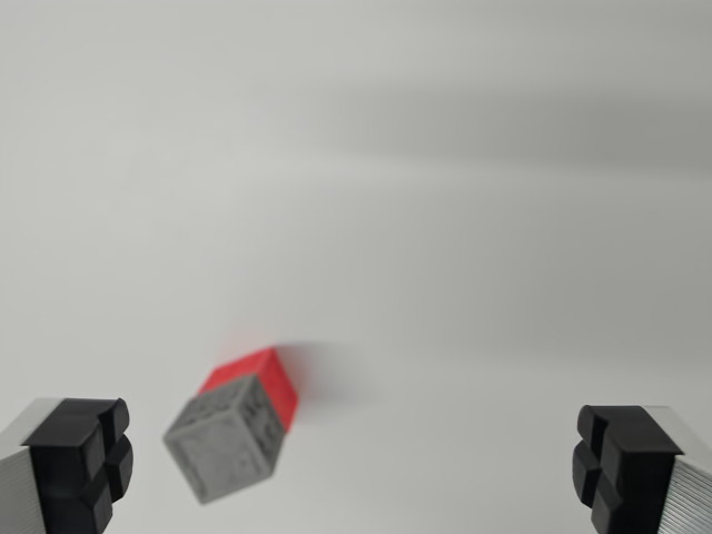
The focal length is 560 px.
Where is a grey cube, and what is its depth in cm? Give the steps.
Location: (226, 436)
Edges: (177, 463), (276, 415)
Span in pixels = sqrt((276 - 177)^2 + (463 - 415)^2) = 110 px
True span ≈ 7.2 cm
Distance from the camera = focal length * true span / span in pixels = 560 * 7.2 / 110 = 36.7 cm
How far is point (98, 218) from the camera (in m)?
0.44
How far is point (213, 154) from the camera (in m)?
0.42
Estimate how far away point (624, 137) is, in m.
0.41
